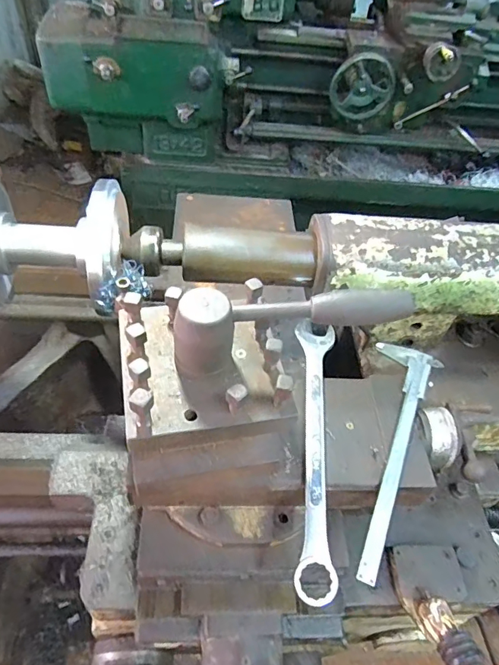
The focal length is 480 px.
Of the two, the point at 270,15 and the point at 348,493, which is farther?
the point at 270,15

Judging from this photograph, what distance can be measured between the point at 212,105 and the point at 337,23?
1.918 ft

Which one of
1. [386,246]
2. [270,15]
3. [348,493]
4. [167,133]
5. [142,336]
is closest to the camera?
[142,336]

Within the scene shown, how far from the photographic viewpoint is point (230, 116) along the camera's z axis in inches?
77.30

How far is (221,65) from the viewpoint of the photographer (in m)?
1.669

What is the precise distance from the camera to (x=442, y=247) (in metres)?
0.577

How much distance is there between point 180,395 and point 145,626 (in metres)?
0.269

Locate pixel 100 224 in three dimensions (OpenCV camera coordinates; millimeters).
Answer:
(-163, -118, 520)

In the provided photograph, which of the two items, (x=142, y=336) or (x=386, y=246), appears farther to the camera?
(x=386, y=246)

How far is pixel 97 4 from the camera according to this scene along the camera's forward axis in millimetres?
1667

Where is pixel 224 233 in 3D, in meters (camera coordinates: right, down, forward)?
(-0.030, -0.120, 0.578)

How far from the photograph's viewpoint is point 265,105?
192.1cm

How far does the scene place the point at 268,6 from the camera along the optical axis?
1.632m

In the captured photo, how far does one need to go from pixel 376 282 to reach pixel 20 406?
2.174ft

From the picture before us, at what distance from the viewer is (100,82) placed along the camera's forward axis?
1637 mm

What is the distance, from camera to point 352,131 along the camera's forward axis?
1.934 metres

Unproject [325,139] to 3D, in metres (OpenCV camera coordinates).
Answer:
(0.328, -0.828, 2.051)

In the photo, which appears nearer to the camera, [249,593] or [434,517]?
[249,593]

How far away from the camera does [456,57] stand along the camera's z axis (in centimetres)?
156.5

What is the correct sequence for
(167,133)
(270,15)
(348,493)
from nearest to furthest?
(348,493), (270,15), (167,133)

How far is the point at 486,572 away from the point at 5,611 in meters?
0.960

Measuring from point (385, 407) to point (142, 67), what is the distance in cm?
153.6

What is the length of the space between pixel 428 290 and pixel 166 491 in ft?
1.274
